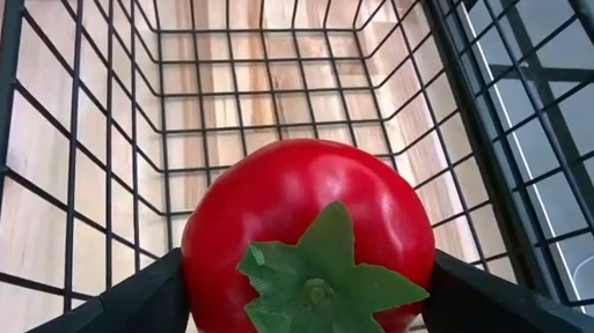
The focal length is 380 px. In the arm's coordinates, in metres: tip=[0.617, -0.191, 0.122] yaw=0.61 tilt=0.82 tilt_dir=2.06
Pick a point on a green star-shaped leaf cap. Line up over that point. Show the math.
Green star-shaped leaf cap: at (307, 259)
Where the gripper would land: (314, 268)
Error right in the image: about -0.008 m
Error up in the image: about -0.006 m (measured in the arm's xy plane; from this camera angle, the point appears above the landing spot)
Image right, in the arm's axes = (cos(yaw), sin(yaw)) = (cos(0.61), sin(0.61)) = (0.820, 0.573)
Image up, in the arm's axes = (-sin(yaw), cos(yaw)) = (-0.573, 0.820)
Move = error right * image right + error up * image up = -0.008 * (0.820, 0.573) + (-0.006) * (-0.573, 0.820) = (-0.003, -0.010) m
New position = tip + move = (0.617, -0.191) + (-0.003, -0.010) = (0.614, -0.201) m
Distance to move = sqrt((-0.003)^2 + (-0.010)^2) = 0.010 m
Lined up to begin with (within 0.02 m)? 0.010 < 0.02, so yes
